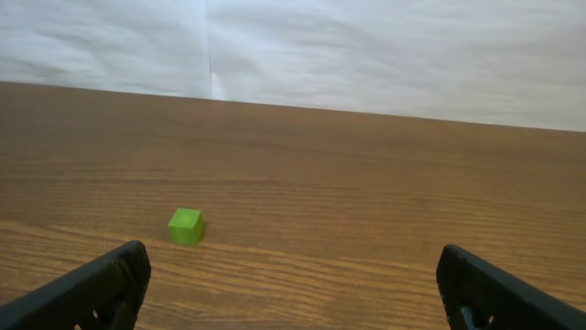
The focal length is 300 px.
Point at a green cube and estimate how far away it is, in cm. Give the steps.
Location: (186, 224)
Opposite edges: (184, 244), (187, 209)
Size in the image = √((187 - 184)² + (244 - 209)²) = 35 px
Physical size ≈ 3.7 cm
Distance = focal length · physical size / size in the image = 300 · 3.7 / 35 = 31.7 cm
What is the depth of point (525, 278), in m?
0.302
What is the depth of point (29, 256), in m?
0.292
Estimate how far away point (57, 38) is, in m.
0.604
